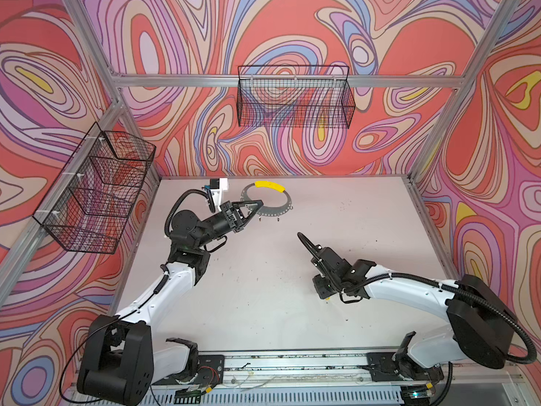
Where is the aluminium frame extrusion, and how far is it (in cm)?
(114, 114), 89.8 cm
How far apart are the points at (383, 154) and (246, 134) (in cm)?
61.8
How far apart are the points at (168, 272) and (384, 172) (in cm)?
108.3
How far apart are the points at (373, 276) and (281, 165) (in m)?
0.76
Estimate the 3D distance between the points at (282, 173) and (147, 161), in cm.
62.7
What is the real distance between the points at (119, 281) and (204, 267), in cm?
52.6
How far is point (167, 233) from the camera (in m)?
0.57
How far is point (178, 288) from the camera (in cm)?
54.8
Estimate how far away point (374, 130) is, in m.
1.11
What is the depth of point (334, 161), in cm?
122.9
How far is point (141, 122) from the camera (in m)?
1.05
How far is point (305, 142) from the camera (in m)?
1.16
